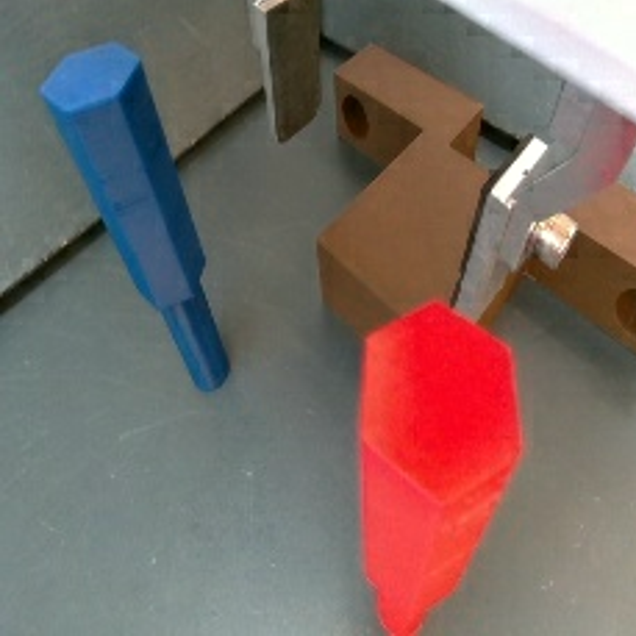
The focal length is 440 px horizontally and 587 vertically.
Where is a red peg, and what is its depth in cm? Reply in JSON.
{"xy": [440, 423], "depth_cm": 5.5}
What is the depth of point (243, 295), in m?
0.20
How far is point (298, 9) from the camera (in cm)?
15.4
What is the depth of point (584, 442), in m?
0.16
